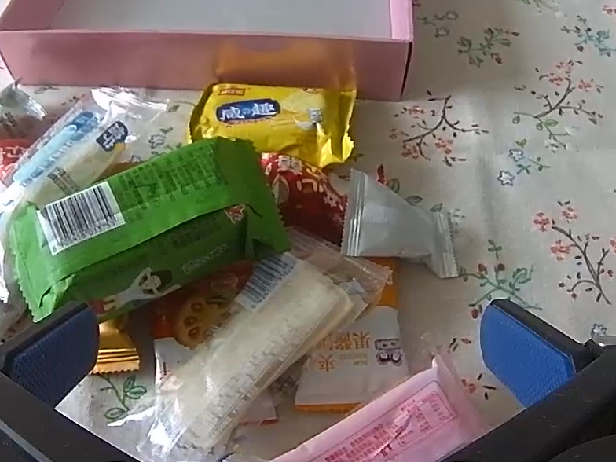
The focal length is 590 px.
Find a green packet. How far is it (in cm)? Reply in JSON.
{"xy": [141, 228], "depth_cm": 21.2}
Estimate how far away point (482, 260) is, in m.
0.268
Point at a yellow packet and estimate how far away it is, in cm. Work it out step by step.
Pixel: (275, 118)
Edge pixels: (189, 125), (350, 127)
Size in pixels = sqrt((350 - 189)^2 + (127 - 125)^2) = 161 px
Real size: about 8.3 cm
Distance from the camera = focal length * real size / size in pixels = 590 * 8.3 / 161 = 30.4 cm
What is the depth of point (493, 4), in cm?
39.3
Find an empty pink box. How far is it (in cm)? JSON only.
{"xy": [212, 55], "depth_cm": 32.0}
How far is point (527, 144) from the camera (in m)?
0.310
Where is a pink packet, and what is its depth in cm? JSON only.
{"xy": [385, 424], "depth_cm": 19.6}
